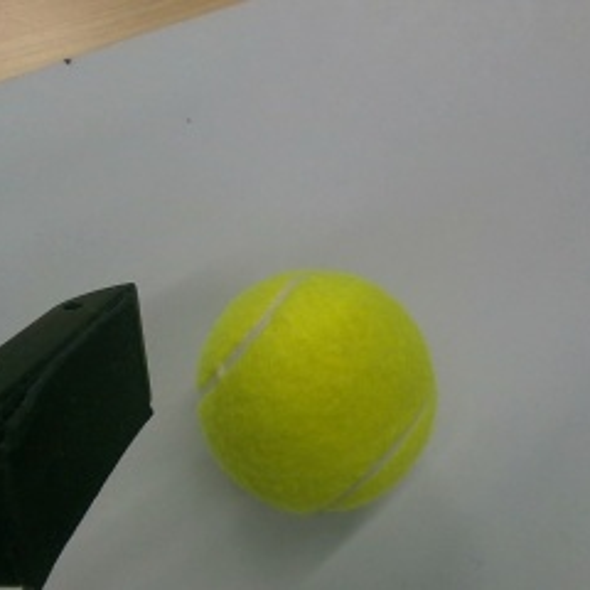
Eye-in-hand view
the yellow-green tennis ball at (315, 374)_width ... 6 centimetres
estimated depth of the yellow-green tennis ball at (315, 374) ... 12 centimetres
